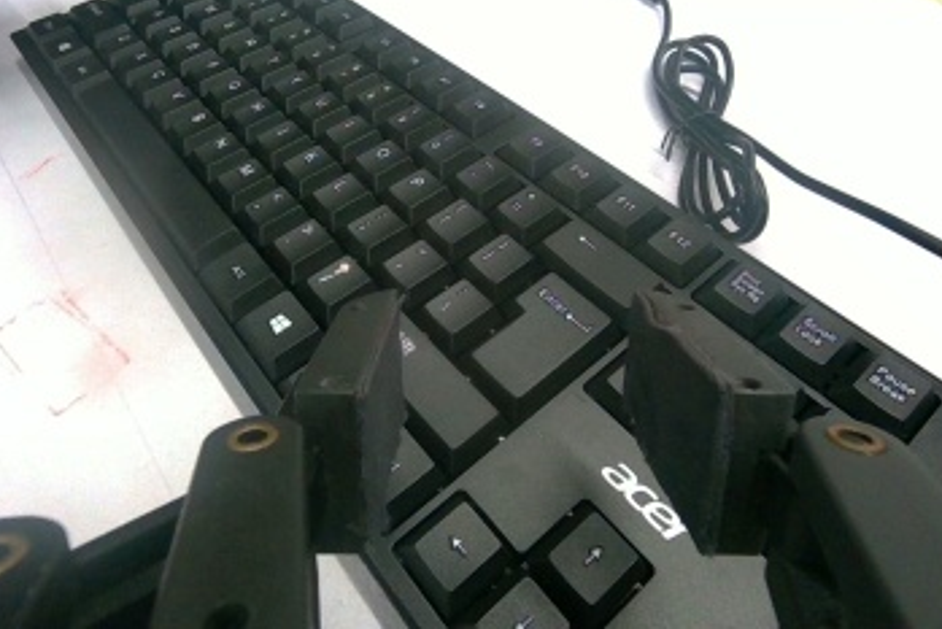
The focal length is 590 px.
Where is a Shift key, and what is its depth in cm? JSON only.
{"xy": [562, 333], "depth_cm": 14.5}
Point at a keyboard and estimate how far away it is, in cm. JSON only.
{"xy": [327, 174], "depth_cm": 18.5}
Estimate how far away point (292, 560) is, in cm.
5.3
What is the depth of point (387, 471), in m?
0.086
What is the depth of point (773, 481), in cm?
7.0
